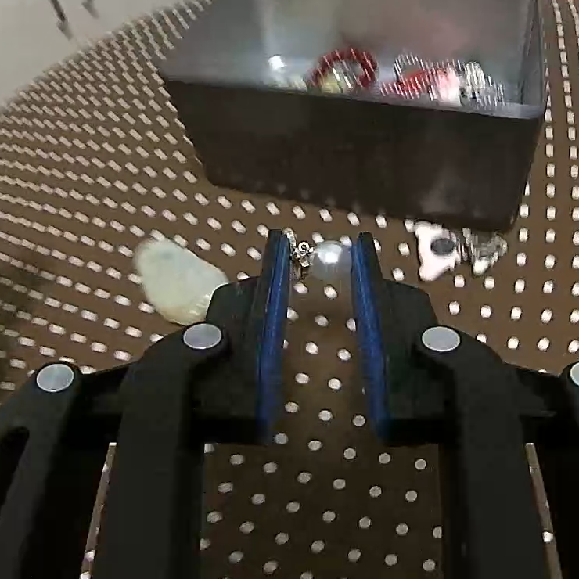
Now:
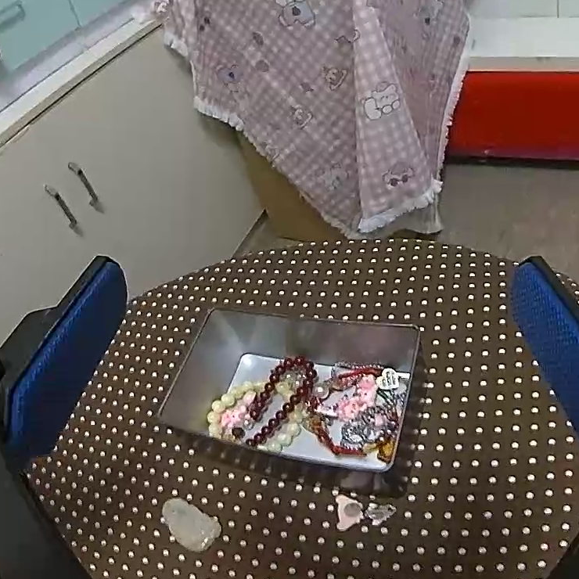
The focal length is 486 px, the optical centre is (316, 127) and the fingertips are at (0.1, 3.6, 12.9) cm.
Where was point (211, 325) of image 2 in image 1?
out of view
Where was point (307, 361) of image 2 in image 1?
[363, 52]
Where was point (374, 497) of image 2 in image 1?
[471, 229]
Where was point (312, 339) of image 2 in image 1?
[367, 28]
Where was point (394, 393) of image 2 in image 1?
[482, 94]
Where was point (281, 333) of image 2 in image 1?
[328, 17]
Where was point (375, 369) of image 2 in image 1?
[455, 66]
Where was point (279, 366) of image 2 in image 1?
[327, 57]
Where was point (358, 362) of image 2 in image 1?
[430, 57]
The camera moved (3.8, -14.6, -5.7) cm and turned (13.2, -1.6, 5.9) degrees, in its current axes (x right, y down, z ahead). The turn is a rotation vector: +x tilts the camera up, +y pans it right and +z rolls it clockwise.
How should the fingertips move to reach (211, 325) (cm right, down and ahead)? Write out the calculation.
Match in image 1: out of view, so can't triangulate
Depth ≈ 30.1 cm
Right of the camera ≈ -7.0 cm
Down from the camera ≈ 13.3 cm
Offset = (right, down, depth) − fingertips = (-7.0, 13.3, 30.1) − (0.1, 3.6, 12.9) = (-7.1, 9.7, 17.2) cm
Would closing now pinch that exact spot? no
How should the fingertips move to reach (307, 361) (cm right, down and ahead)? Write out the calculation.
Match in image 1: (363, 52)
Lens distortion: too large to triangulate
Depth ≈ 31.2 cm
Right of the camera ≈ -0.6 cm
Down from the camera ≈ 16.4 cm
Offset = (right, down, depth) − fingertips = (-0.6, 16.4, 31.2) − (0.1, 3.6, 12.9) = (-0.7, 12.8, 18.3) cm
Would closing now pinch that exact spot? no
